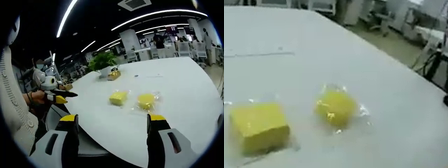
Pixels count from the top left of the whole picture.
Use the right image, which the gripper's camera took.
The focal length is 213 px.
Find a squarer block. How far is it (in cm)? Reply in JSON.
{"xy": [260, 125], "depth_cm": 31.0}
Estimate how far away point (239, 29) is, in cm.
73.4
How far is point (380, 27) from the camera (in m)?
4.632
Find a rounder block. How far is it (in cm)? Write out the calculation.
Pixel: (336, 108)
Opposite edges: (321, 96), (351, 119)
Span in pixels = sqrt((351 - 321)^2 + (119 - 96)^2) = 38 px
True span: about 7.5 cm
Distance from the camera = focal length * true span / span in pixels = 213 * 7.5 / 38 = 42.0 cm
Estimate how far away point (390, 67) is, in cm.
80.3
